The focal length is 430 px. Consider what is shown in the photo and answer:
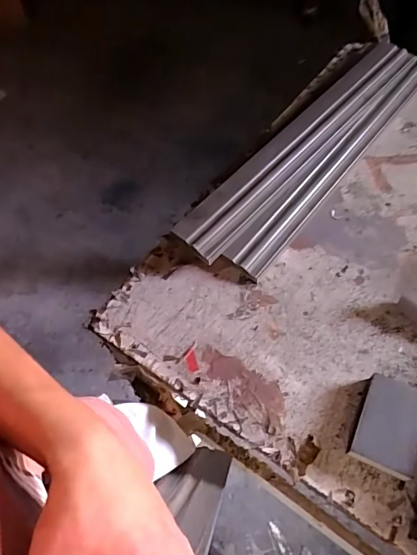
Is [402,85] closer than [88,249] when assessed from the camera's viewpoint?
Yes

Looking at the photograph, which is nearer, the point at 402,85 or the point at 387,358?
the point at 387,358

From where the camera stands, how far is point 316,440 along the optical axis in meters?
0.504

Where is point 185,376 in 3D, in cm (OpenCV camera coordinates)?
(-2.9, 12.8, 55.6)

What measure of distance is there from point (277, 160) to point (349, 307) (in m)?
0.268

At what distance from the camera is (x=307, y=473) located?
1.595 feet

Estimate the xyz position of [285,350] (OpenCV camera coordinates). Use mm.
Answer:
(102, 97, 566)

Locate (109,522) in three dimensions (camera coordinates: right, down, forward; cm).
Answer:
(-4.9, 12.3, 21.6)

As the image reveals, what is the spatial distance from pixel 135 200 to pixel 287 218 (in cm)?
145.9

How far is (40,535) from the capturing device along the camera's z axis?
0.708 feet

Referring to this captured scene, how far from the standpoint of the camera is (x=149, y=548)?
0.716 feet

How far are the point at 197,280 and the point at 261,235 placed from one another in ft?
0.384

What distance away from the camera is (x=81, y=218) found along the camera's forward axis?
2.009 metres

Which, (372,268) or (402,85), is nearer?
(372,268)

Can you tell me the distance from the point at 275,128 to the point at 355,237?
277 millimetres

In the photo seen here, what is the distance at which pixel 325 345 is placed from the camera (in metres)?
0.566

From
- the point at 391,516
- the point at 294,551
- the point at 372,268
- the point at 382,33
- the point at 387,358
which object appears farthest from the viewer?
the point at 294,551

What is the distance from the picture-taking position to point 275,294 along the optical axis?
2.020 ft

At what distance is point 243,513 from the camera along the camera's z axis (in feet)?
4.035

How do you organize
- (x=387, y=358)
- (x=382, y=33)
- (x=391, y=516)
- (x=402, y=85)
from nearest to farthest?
(x=391, y=516) → (x=387, y=358) → (x=402, y=85) → (x=382, y=33)

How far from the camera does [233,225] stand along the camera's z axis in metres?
0.643

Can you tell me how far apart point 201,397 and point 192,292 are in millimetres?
154

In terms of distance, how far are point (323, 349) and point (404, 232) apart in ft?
0.799
